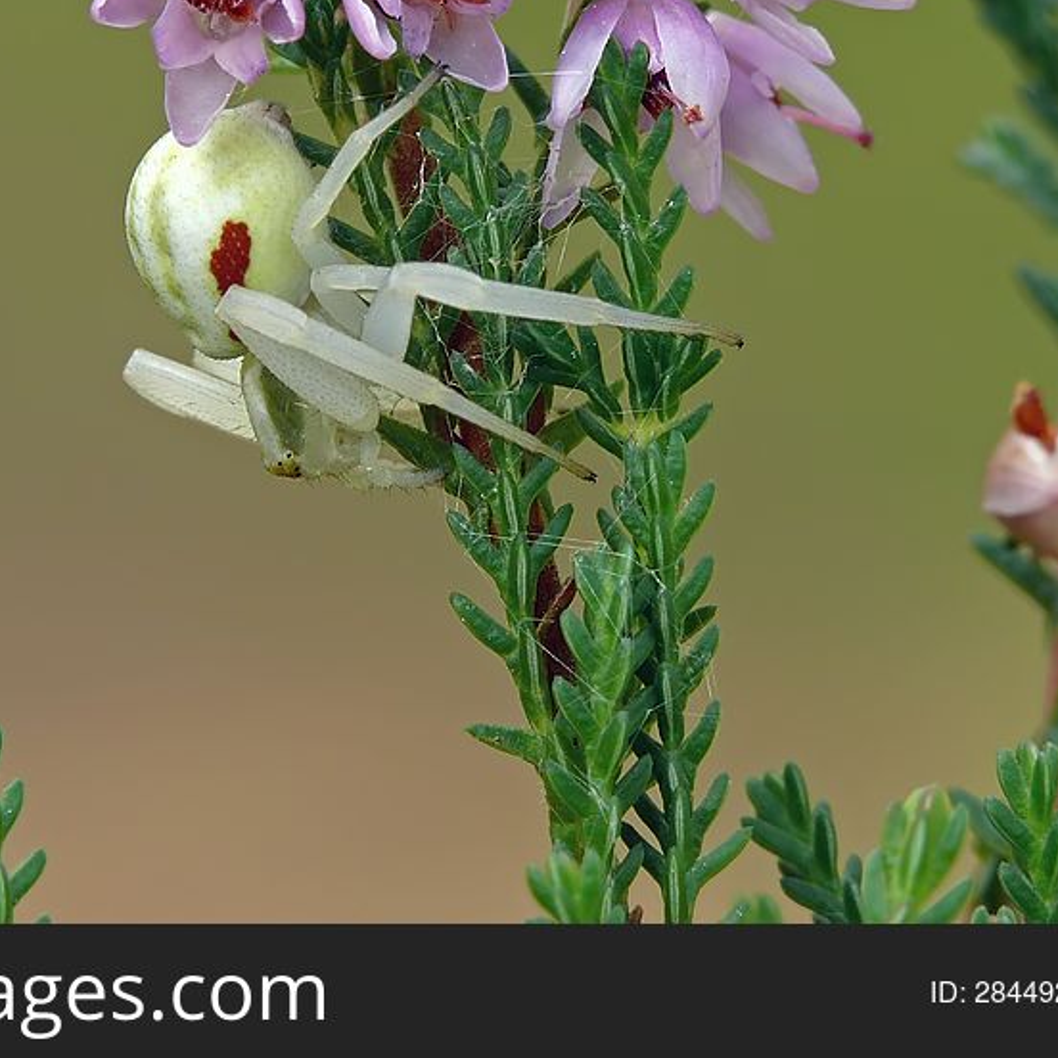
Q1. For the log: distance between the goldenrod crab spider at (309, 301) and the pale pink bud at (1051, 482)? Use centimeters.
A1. Around 2.4 centimeters.

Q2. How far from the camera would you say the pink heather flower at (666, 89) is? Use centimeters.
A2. Around 7.5 centimeters.

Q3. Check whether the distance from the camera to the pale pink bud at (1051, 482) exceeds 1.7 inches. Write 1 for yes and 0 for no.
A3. 1

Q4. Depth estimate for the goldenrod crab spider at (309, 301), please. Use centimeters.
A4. Around 8.8 centimeters.

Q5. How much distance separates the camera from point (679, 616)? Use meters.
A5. Around 0.071 meters.

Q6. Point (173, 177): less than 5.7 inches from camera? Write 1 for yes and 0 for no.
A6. 1

